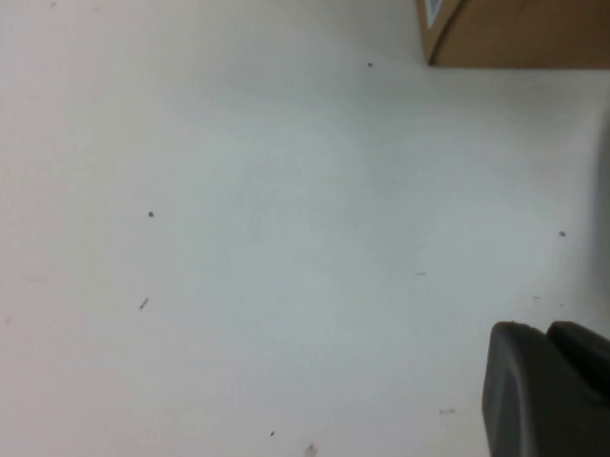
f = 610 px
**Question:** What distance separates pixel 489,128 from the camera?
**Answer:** 0.381 m

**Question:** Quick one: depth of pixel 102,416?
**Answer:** 0.296 m

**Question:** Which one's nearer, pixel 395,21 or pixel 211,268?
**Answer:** pixel 211,268

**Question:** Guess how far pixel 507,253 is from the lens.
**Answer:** 0.352 m

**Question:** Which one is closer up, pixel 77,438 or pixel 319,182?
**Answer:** pixel 77,438

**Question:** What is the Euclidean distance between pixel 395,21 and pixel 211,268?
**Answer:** 0.205 m

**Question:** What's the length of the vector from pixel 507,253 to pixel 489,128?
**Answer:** 0.082 m

